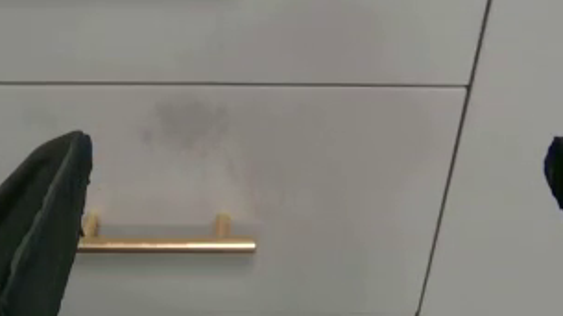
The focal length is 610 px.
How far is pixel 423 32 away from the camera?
362 mm

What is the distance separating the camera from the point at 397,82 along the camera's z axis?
0.386 metres

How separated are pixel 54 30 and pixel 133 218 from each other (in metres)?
0.163

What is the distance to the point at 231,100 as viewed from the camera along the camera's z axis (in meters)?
0.388

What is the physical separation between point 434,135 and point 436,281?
17.7 cm

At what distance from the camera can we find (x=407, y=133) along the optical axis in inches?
16.34

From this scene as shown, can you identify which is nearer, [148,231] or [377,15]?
[377,15]

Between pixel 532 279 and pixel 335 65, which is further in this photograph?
pixel 532 279

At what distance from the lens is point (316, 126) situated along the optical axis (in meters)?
0.407

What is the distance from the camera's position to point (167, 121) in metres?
0.396

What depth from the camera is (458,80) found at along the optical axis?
387mm

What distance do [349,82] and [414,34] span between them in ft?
0.163

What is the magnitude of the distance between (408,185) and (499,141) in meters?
0.071

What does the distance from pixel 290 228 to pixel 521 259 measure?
0.679 ft

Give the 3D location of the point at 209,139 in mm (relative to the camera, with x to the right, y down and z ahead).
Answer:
(-49, -13, 409)

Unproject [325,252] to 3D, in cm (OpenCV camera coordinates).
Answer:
(3.6, 7.8, 49.9)

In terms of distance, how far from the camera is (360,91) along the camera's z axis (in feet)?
1.274

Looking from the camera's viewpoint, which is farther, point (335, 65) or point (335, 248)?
point (335, 248)

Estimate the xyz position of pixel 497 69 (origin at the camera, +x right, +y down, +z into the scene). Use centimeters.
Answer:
(13.7, -5.6, 38.4)

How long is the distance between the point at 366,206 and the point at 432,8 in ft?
0.550

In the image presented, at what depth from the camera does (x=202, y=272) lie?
1.663 ft
